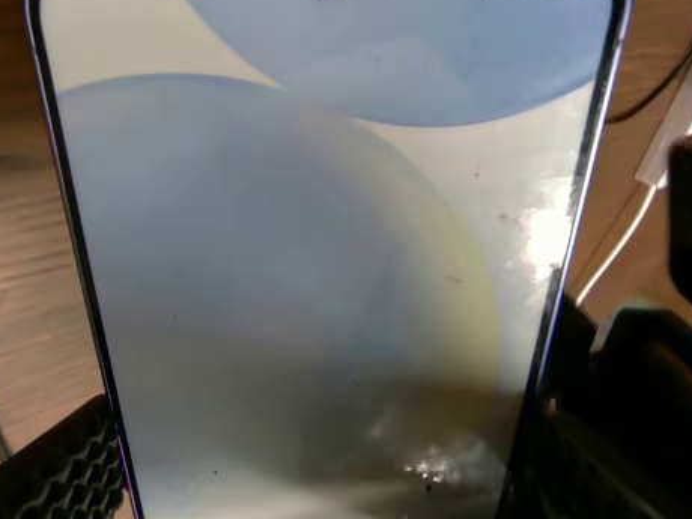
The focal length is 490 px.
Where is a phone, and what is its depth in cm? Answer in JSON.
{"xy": [327, 130], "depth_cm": 6.5}
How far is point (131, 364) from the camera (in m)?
0.079
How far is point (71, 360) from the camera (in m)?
0.197
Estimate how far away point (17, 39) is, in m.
0.129
